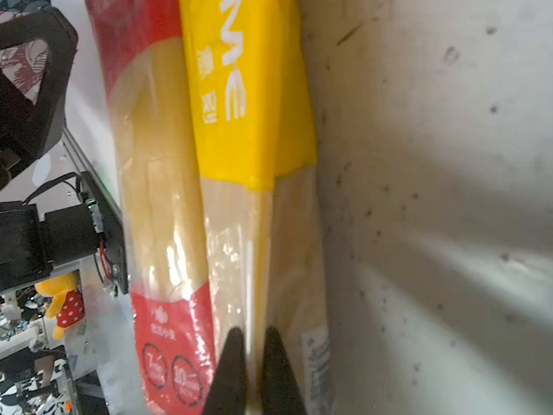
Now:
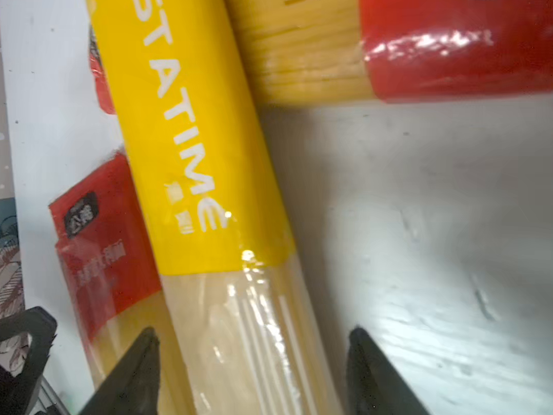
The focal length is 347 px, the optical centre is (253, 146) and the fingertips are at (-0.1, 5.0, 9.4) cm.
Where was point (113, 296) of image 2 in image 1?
[141, 23]
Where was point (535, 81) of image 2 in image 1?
out of view
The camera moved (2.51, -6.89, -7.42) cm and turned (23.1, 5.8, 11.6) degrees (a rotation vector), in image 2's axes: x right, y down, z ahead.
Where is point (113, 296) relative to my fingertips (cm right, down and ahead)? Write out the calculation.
In image 1: (141, 23)
Lens distortion: small, but non-square pixels can throw off triangulation
Estimated depth ≈ 23.0 cm
Right of the camera ≈ -9.3 cm
Down from the camera ≈ 9.3 cm
Offset = (right, down, depth) - fingertips = (-9.3, 9.3, 23.0) - (-0.1, 5.0, 9.4) = (-9.2, 4.3, 13.6) cm
Between the fingers? no
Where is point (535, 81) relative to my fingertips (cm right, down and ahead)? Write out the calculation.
In image 1: out of view, so can't triangulate
Estimated depth ≈ 7.8 cm
Right of the camera = (x - centre x) × depth / focal length = (535 - 253) × 7.8 / 347 = 6.3 cm
Down from the camera = (y - centre y) × depth / focal length = (81 - 146) × 7.8 / 347 = -1.5 cm
Offset = (right, down, depth) - fingertips = (6.3, -1.5, 7.8) - (-0.1, 5.0, 9.4) = (6.4, -6.5, -1.6) cm
Between the fingers? no
